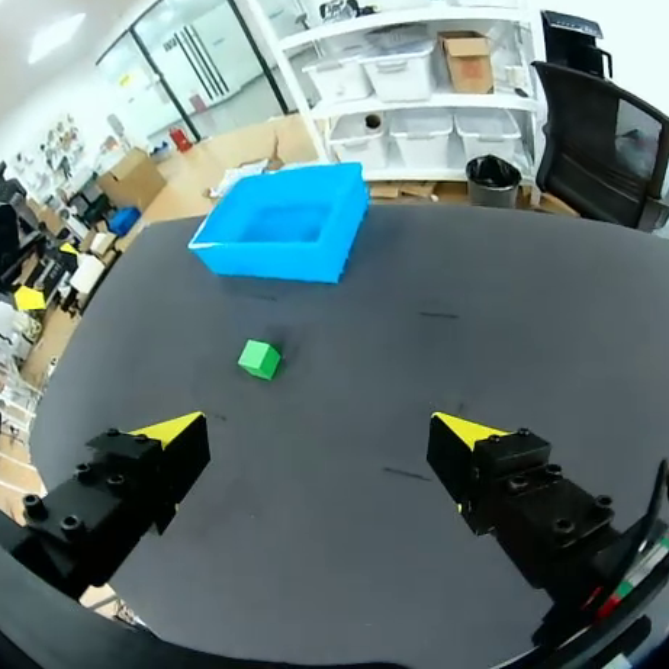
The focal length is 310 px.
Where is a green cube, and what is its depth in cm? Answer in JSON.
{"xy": [259, 359], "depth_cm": 30.7}
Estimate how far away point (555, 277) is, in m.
0.274
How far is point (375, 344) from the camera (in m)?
0.307
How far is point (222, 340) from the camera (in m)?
0.377
